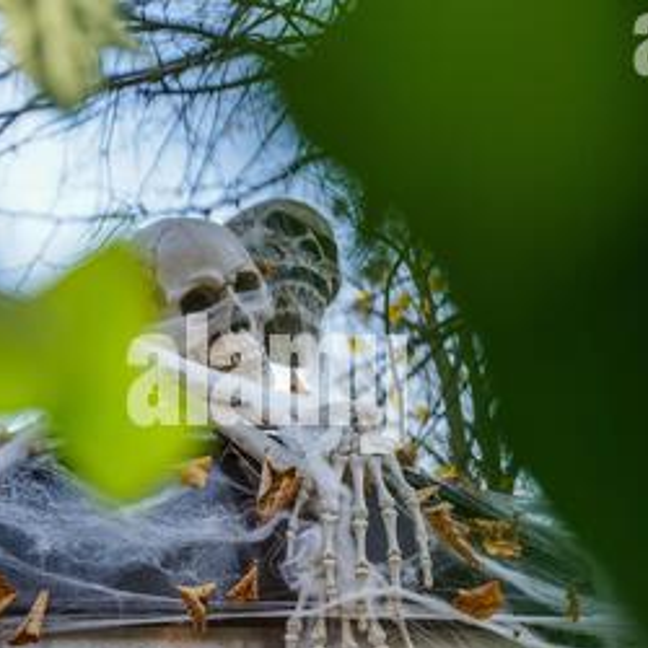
How far is the green leaf at (x=73, y=369) to the skeleton hand at (x=346, y=571)? In cm, please. 54.5 cm
Which lies at a shorter distance from the camera: the spot at (x=589, y=81) or the skeleton hand? The spot at (x=589, y=81)
Which is nearer to us in this shot, the skeleton skull at (x=208, y=291) or the green leaf at (x=73, y=369)? The green leaf
